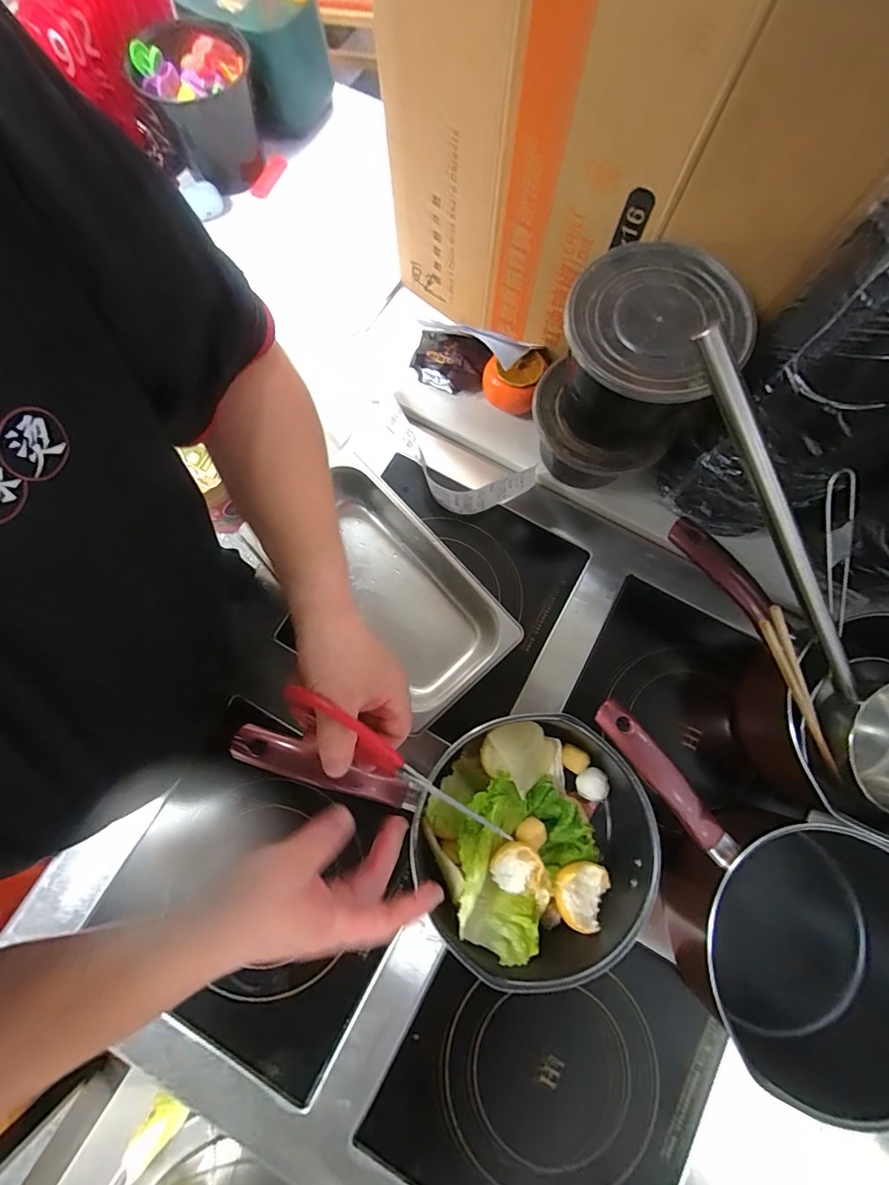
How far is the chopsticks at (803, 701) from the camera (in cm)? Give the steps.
Edge pixels: (770, 606), (838, 780)
True span ≈ 19.4 cm
Apparent span = √((838 − 770)² + (780 − 606)²) = 187 px
Focal length ≈ 460 px
Depth = focal length × true span ÷ apparent span = 460 × 19.4 ÷ 187 = 47.7 cm
